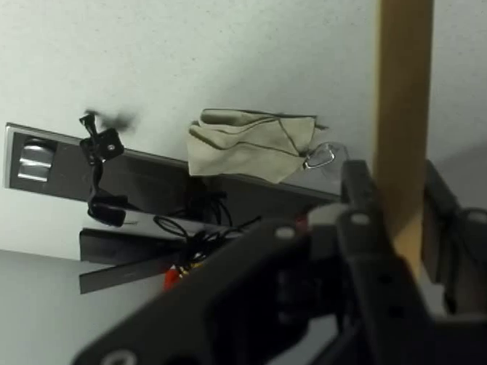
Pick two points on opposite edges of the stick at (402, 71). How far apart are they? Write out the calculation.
Actual size ~ 1.4 cm
Edges: (375, 70), (430, 73)
Apparent size = sqrt((430 - 375)**2 + (73 - 70)**2) = 55 px
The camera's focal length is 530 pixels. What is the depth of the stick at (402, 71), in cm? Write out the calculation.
Distance from the camera = focal length * actual size / apparent size = 530 * 1.4 / 55 = 13.5 cm
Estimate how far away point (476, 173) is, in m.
0.667
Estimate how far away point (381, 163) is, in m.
0.143
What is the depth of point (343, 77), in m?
0.521
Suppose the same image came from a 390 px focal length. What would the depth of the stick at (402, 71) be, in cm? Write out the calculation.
Distance from the camera = focal length * actual size / apparent size = 390 * 1.4 / 55 = 9.9 cm
